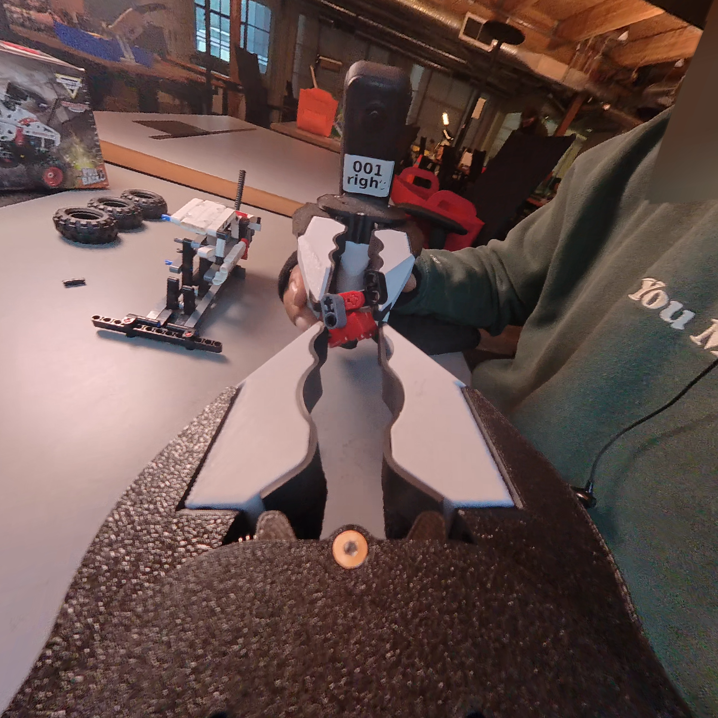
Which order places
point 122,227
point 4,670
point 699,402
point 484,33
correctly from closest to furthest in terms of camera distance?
point 4,670
point 699,402
point 122,227
point 484,33

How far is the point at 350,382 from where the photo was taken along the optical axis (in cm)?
29.6

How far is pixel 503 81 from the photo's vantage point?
16.284 feet

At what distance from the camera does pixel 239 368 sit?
10.54 inches

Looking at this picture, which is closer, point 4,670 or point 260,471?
point 260,471

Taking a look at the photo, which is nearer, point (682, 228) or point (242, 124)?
point (682, 228)

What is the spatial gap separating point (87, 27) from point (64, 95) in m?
3.085

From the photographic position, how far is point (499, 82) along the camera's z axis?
497.9 centimetres

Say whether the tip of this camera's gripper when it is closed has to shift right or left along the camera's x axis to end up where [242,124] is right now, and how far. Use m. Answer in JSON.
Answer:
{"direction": "left", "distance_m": 0.504}

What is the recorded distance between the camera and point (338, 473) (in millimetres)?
217

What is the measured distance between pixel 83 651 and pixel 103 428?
19.5 cm

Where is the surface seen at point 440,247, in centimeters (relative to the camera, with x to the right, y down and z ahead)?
(26.5, -36.0, 97.6)

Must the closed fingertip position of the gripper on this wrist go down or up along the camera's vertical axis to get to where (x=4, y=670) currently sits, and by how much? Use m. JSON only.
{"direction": "down", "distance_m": 0.133}

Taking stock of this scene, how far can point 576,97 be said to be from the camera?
4.874 m

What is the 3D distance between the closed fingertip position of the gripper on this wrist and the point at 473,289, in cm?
29.4

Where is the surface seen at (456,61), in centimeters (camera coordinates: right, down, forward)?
(156.0, -476.9, 482.3)

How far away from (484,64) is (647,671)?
6.904 metres

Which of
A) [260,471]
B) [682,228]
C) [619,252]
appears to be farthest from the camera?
[619,252]

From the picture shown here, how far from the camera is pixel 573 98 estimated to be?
16.100 ft

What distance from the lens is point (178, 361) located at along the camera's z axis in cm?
25.4

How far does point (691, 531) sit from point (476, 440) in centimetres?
16.5

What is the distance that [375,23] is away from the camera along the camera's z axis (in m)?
4.606

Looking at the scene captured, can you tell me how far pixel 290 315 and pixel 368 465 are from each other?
12.6 cm

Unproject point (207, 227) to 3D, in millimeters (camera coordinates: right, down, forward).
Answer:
(-141, -122, 280)

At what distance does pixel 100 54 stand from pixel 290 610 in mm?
3409

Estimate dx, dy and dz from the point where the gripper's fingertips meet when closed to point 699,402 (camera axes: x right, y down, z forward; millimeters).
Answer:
(180, 37, 7)
